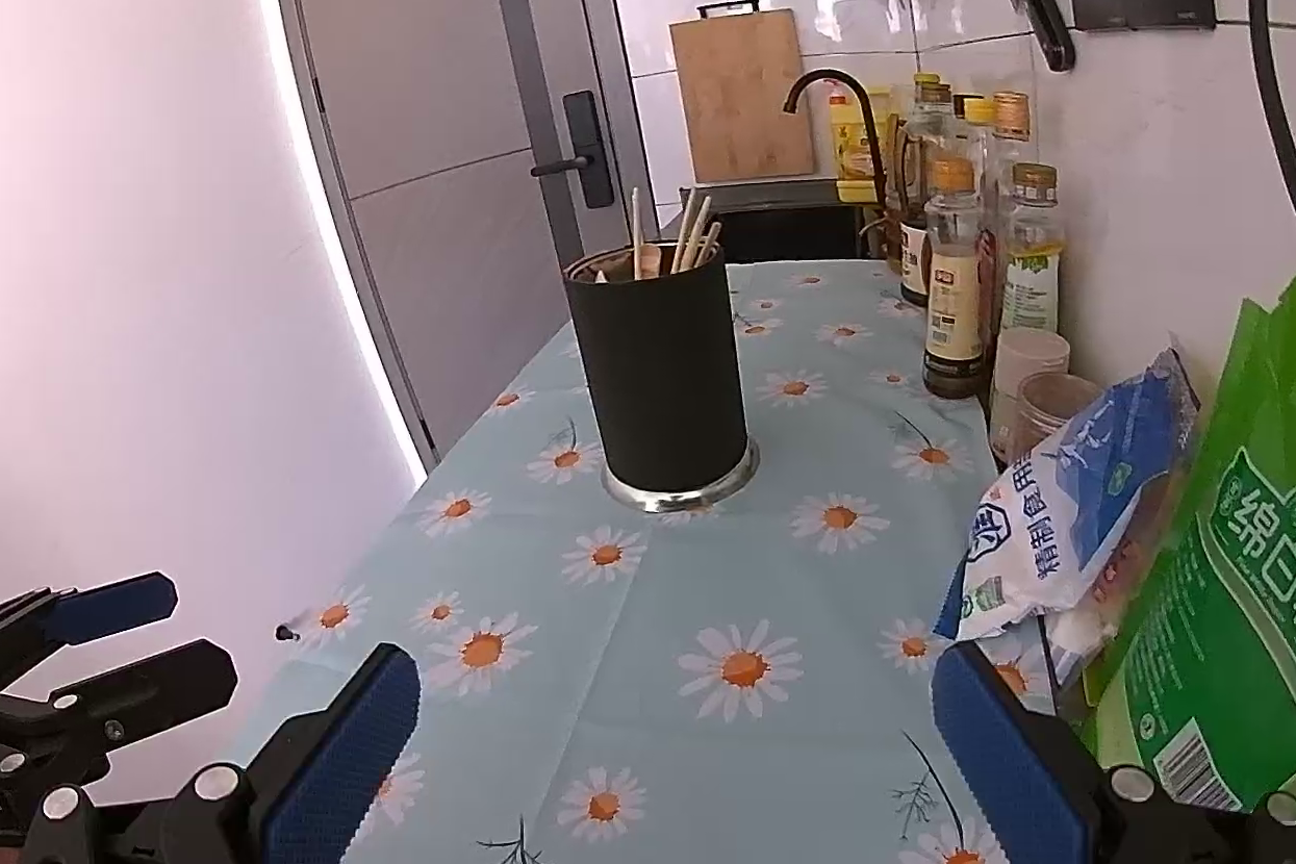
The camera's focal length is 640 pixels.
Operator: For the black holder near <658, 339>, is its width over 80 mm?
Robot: Yes.
